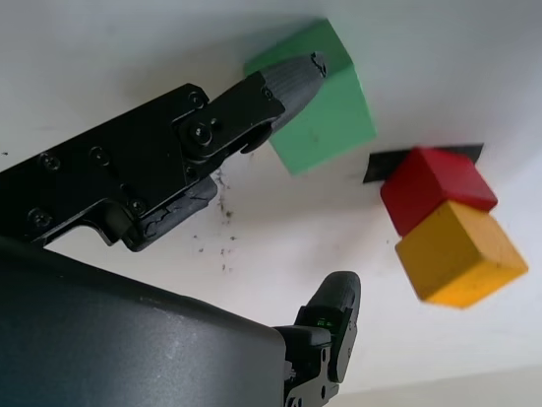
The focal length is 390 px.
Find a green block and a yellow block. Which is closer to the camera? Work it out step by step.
Green block: at (335, 123), depth ≈ 18.7 cm
Yellow block: at (457, 256), depth ≈ 22.1 cm
Compare the depths: 18.7 < 22.1
Closer to the camera: green block
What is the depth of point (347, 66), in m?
0.17
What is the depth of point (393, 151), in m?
0.26
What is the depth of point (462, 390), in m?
0.92
